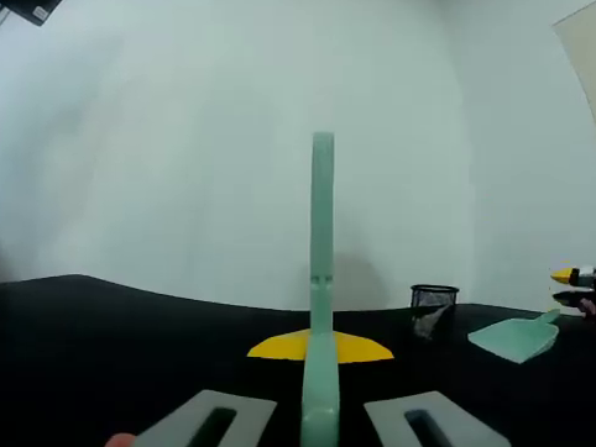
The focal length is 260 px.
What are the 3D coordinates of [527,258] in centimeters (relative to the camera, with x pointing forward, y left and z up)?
(54.0, -66.7, -11.6)

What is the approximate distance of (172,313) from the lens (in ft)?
1.367

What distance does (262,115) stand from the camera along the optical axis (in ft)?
2.022

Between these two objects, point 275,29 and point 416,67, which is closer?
point 275,29

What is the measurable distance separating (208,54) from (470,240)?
3.329 feet

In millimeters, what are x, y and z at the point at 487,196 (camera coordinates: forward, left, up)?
(723, -651, 85)

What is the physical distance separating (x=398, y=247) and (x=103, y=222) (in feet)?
2.563

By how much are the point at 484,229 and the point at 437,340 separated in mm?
563

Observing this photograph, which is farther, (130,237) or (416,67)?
(416,67)

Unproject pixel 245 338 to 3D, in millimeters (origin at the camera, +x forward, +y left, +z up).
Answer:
(360, 81, -173)

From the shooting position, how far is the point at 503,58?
0.579m

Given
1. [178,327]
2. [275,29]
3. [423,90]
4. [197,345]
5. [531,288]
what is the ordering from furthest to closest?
[423,90]
[275,29]
[531,288]
[178,327]
[197,345]

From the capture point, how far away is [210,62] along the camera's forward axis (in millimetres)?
588

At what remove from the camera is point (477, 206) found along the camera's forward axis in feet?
2.518

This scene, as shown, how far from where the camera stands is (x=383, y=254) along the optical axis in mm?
672

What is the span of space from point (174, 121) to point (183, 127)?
3.1cm

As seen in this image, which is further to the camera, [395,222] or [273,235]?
[395,222]

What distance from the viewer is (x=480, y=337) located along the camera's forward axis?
341 millimetres

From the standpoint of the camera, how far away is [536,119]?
0.497 meters

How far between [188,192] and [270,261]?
0.821 ft

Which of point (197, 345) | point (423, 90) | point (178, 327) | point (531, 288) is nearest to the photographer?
point (197, 345)

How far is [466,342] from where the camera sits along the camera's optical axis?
0.347 metres

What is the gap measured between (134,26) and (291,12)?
53.1 centimetres
